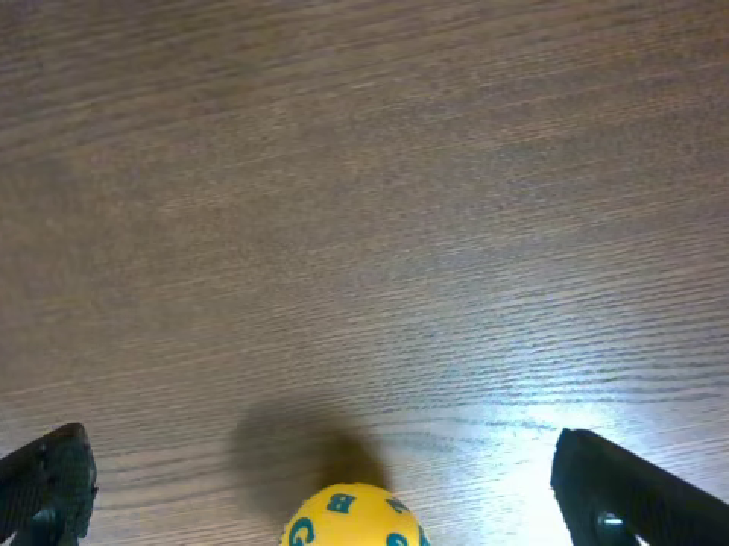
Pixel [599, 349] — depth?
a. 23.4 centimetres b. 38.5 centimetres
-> a.
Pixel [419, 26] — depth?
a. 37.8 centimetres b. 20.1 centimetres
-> b.
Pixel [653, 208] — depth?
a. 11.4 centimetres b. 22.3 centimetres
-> b.
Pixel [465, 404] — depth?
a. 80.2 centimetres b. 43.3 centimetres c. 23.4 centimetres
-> c.
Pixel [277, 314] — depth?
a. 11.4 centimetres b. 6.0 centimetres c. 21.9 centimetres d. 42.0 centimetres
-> c.
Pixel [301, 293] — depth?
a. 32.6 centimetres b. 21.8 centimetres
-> b.
